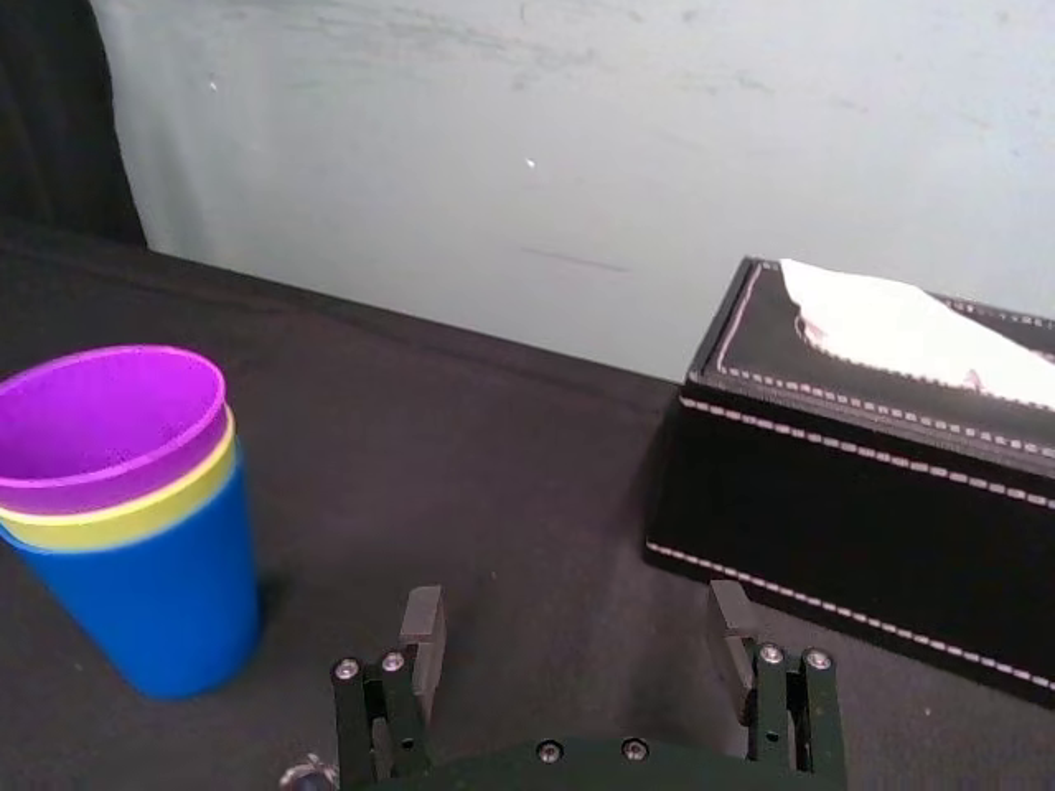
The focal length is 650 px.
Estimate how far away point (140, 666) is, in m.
0.20
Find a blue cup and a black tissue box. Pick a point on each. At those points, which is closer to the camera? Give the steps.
Blue cup: at (167, 600), depth ≈ 18.2 cm
Black tissue box: at (877, 503), depth ≈ 21.7 cm
Compare the depths: 18.2 < 21.7
Closer: blue cup
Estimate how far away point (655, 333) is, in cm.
66.6
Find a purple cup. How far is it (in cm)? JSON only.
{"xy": [104, 427], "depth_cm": 20.2}
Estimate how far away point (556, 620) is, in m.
0.25
